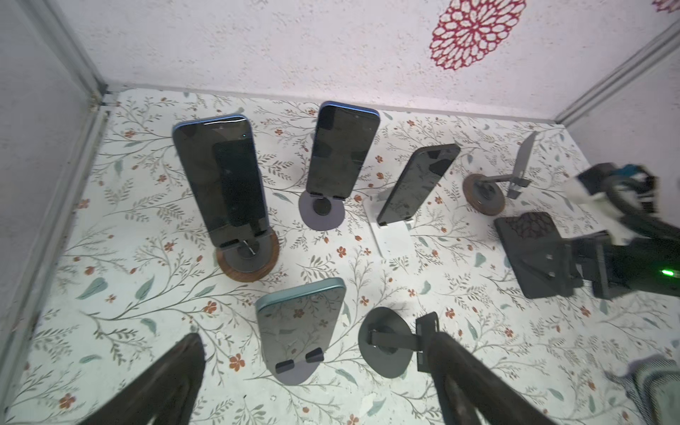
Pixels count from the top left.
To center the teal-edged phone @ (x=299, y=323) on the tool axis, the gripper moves 0.016 metres to the left and 0.086 metres down.
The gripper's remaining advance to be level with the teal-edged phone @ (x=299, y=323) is 0.082 metres.
